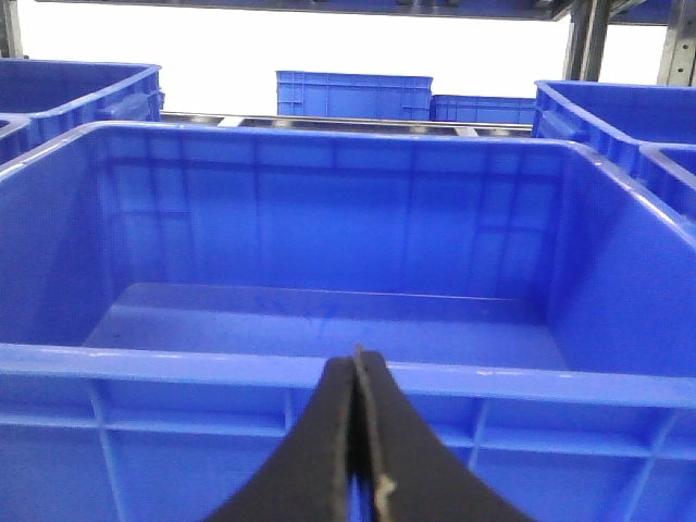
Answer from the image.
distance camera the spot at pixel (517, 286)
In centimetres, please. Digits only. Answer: 52.2
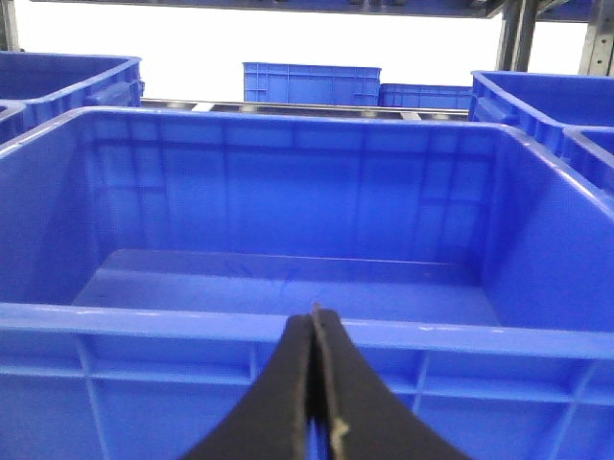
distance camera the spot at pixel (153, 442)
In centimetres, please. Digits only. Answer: 22.2
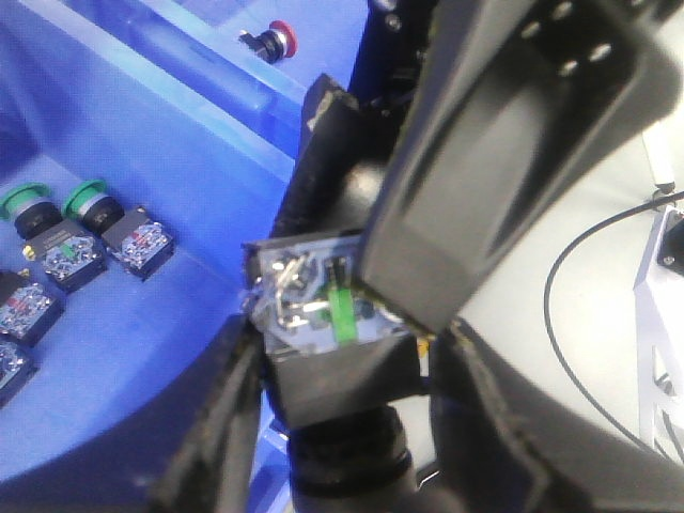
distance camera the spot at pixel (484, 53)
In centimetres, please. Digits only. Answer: 9.4
